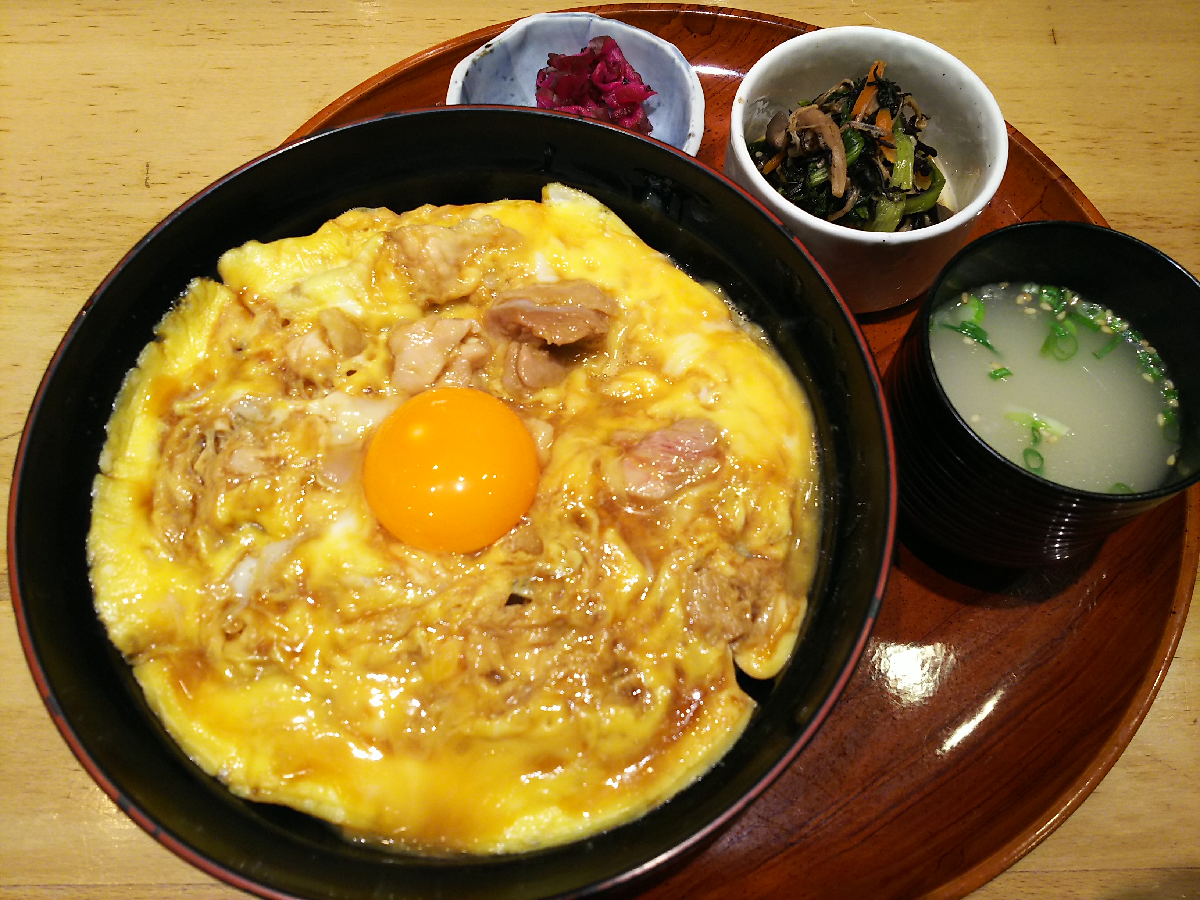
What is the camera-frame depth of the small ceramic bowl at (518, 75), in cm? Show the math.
Opposite edges: (454, 68), (703, 120)
True size across the line of sight ≈ 8.7 cm
Size in the image = √((703 − 454)² + (120 − 68)²) = 254 px
Focal length ≈ 900 px
Distance = focal length × true size / size in the image = 900 × 8.7 / 254 = 30.8 cm
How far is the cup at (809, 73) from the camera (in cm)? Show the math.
Opposite edges: (767, 52), (955, 253)
True size across the line of sight ≈ 9.1 cm
Size in the image = √((955 − 767)² + (253 − 52)²) = 275 px
Distance = focal length × true size / size in the image = 900 × 9.1 / 275 = 29.8 cm
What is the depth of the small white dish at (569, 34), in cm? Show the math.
Opposite edges: (455, 66), (703, 118)
True size across the line of sight ≈ 8.7 cm
Size in the image = √((703 − 455)² + (118 − 66)²) = 253 px
Distance = focal length × true size / size in the image = 900 × 8.7 / 253 = 30.9 cm
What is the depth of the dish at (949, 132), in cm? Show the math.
Opposite edges: (775, 47), (962, 246)
True size across the line of sight ≈ 9.0 cm
Size in the image = √((962 − 775)² + (246 − 47)²) = 273 px
Distance = focal length × true size / size in the image = 900 × 9.0 / 273 = 29.7 cm
